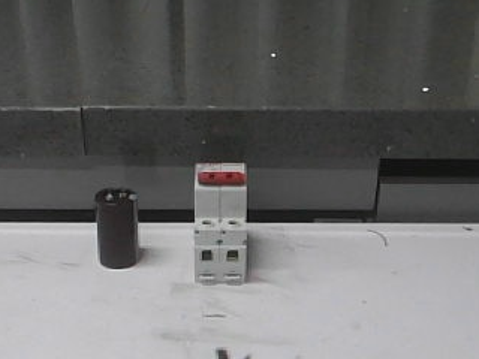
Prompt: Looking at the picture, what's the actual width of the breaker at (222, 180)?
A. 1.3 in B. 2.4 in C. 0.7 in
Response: A.

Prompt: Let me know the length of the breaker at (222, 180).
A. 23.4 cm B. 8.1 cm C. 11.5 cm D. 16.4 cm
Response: B.

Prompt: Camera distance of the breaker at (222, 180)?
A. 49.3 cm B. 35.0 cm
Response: A.

